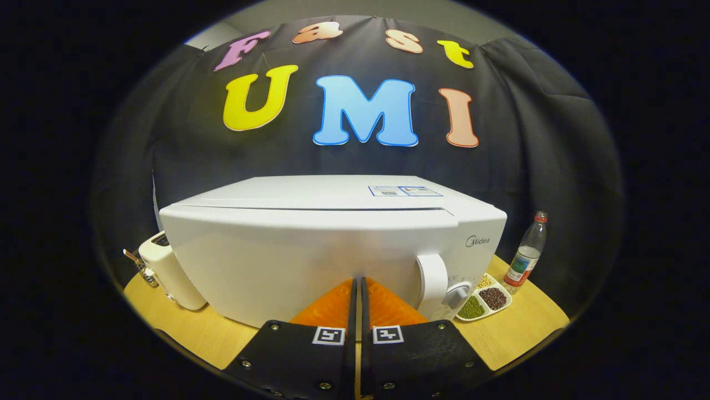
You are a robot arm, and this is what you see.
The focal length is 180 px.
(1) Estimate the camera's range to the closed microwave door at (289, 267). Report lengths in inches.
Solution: 5.2
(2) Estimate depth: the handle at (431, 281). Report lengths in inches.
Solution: 4.7
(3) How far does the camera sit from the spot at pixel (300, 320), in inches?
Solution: 3.1
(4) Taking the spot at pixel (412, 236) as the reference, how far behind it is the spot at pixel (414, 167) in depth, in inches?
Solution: 17.2
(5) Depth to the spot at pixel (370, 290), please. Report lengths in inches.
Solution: 4.7
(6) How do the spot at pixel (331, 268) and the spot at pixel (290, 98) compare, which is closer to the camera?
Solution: spot at pixel (331, 268)
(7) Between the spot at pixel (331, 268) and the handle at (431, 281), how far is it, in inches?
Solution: 3.1
